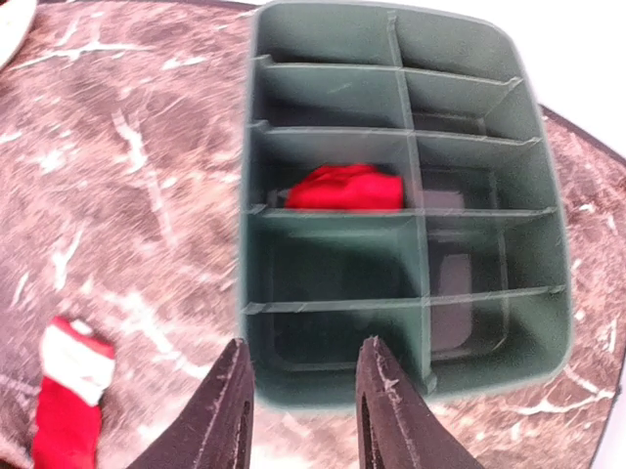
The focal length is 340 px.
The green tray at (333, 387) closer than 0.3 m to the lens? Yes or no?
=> Yes.
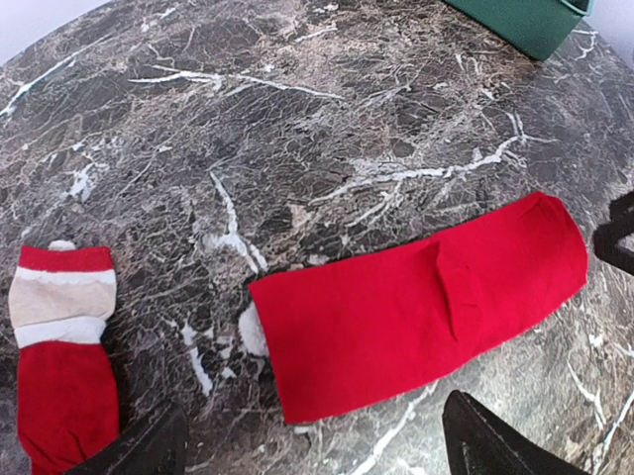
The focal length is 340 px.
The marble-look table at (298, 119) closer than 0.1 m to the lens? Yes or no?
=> No.
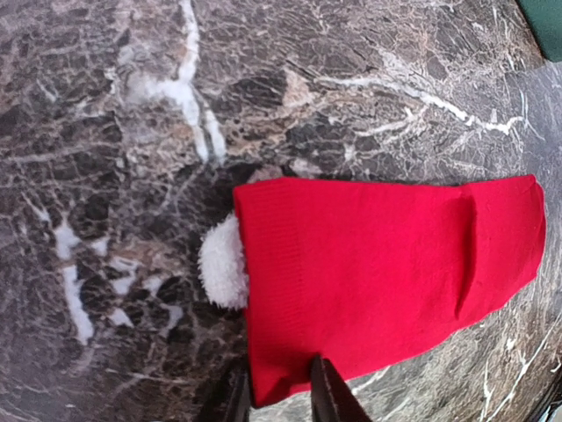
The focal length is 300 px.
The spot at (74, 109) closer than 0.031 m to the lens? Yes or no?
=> No.
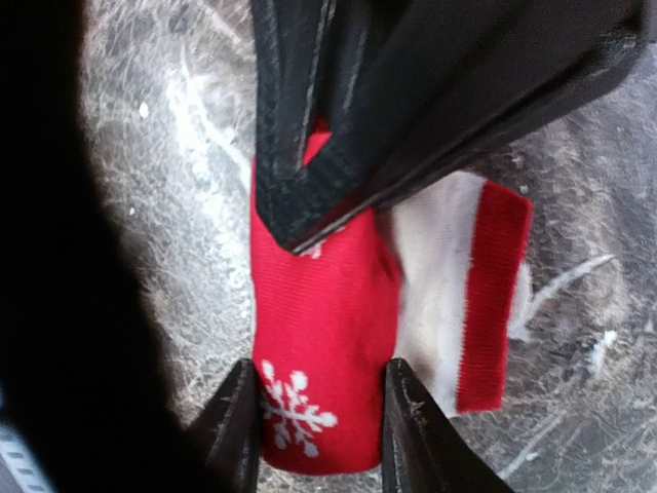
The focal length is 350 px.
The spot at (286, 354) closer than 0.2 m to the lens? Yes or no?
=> Yes.
